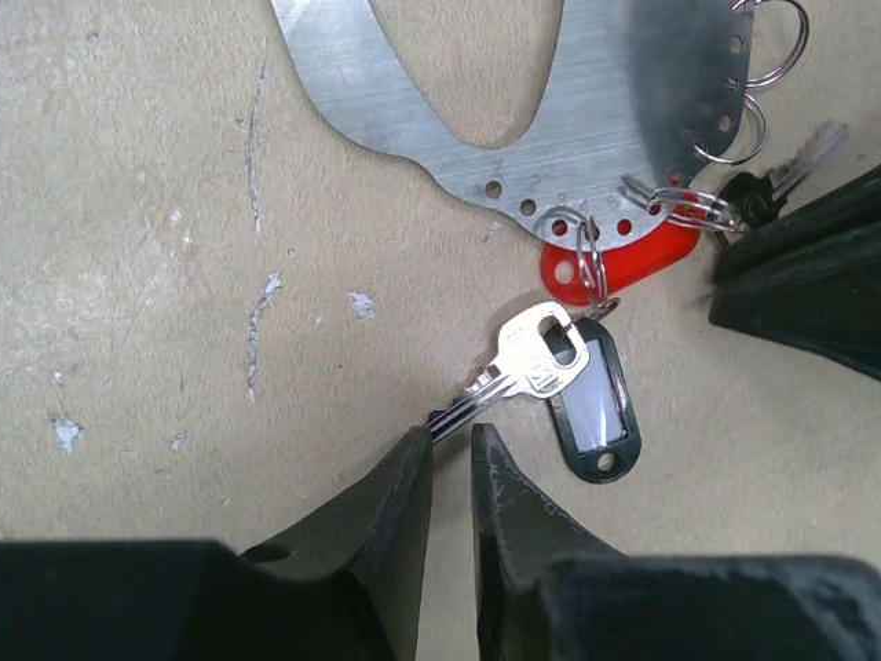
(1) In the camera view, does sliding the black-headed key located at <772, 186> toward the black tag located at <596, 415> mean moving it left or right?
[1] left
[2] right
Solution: [1]
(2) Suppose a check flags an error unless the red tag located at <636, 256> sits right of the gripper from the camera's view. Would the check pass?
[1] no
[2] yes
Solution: [2]
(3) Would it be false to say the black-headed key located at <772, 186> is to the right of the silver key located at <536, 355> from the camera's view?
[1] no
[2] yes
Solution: [1]
